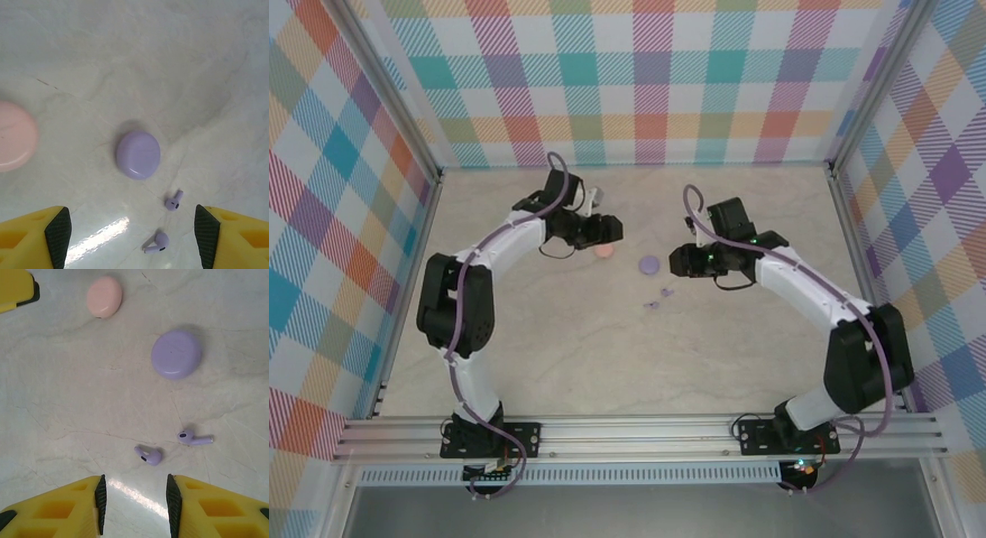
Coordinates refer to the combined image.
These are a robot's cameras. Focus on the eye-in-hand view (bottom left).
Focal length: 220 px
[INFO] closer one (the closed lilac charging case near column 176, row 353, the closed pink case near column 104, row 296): closed lilac charging case
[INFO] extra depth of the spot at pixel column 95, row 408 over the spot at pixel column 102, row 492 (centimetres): 19.5
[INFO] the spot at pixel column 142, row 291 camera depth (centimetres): 25.8
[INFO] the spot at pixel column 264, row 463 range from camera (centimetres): 18.8
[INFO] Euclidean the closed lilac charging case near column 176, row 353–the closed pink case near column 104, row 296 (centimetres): 12.2
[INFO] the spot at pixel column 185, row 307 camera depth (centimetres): 23.1
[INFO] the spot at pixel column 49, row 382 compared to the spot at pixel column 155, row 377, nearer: spot at pixel column 155, row 377
